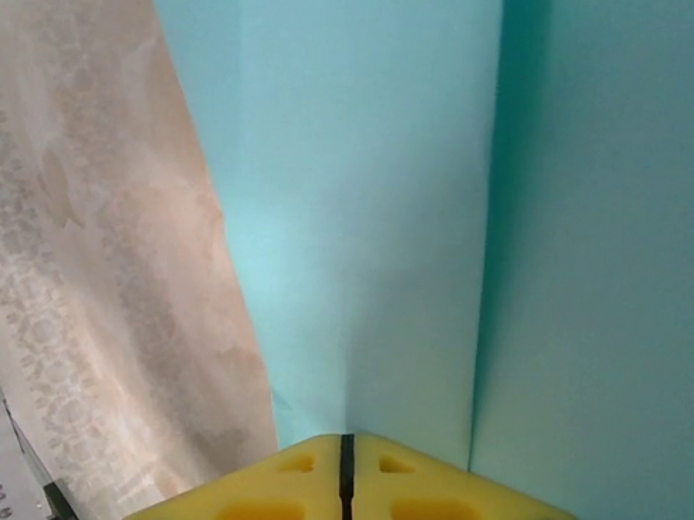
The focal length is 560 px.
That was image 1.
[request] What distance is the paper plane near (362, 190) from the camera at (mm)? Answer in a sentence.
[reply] The paper plane near (362, 190) is at a depth of 78 mm.
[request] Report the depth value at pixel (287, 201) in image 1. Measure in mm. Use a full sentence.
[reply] The distance from the camera to pixel (287, 201) in image 1 comes out to 91 mm.
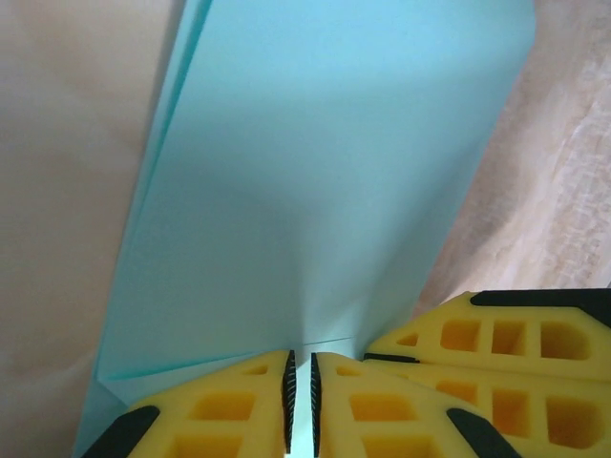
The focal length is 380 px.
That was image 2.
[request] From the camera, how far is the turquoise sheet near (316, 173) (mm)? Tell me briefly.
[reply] The depth of the turquoise sheet near (316, 173) is 79 mm.
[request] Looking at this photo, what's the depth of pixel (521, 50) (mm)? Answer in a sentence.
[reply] In this image, the depth of pixel (521, 50) is roughly 124 mm.
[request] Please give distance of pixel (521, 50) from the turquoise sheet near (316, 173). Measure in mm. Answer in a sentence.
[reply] The straight-line distance between pixel (521, 50) and the turquoise sheet near (316, 173) is 97 mm.
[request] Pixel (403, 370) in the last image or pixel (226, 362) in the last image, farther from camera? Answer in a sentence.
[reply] Seen from the camera, of pixel (403, 370) in the last image and pixel (226, 362) in the last image the further one is pixel (403, 370) in the last image.
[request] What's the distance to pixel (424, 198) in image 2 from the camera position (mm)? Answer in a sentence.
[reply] The distance from the camera to pixel (424, 198) in image 2 is 110 mm.
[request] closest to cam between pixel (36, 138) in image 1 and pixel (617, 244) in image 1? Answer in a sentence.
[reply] Between pixel (36, 138) in image 1 and pixel (617, 244) in image 1, the one closer to the camera is pixel (617, 244) in image 1.
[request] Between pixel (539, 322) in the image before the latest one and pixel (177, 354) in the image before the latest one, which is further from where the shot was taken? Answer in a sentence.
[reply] Of pixel (177, 354) in the image before the latest one and pixel (539, 322) in the image before the latest one, the more remote from the camera is pixel (177, 354) in the image before the latest one.
